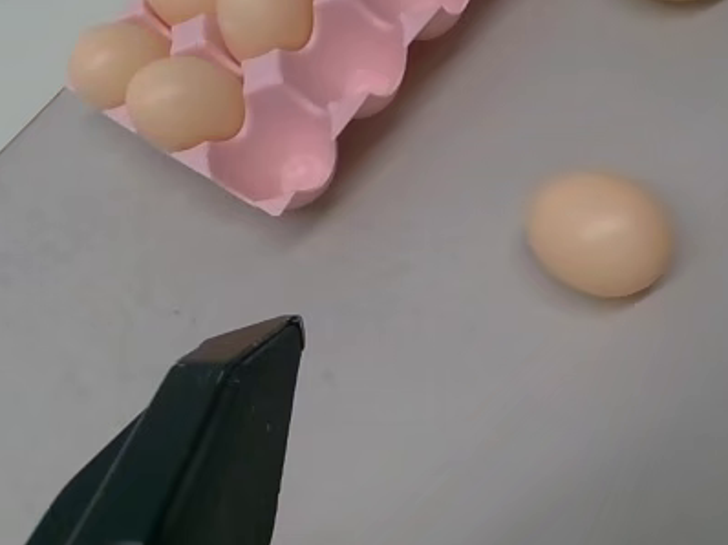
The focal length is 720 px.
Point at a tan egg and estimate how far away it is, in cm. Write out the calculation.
Position in the image: (599, 229)
Edges: (527, 235), (672, 235)
Size in pixels = 672 - 527 = 145 px
Physical size ~ 4.4 cm
Depth = focal length * physical size / size in pixels = 720 * 4.4 / 145 = 21.8 cm
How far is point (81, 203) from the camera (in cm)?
31.0
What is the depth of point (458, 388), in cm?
23.7
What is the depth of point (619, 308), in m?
0.236
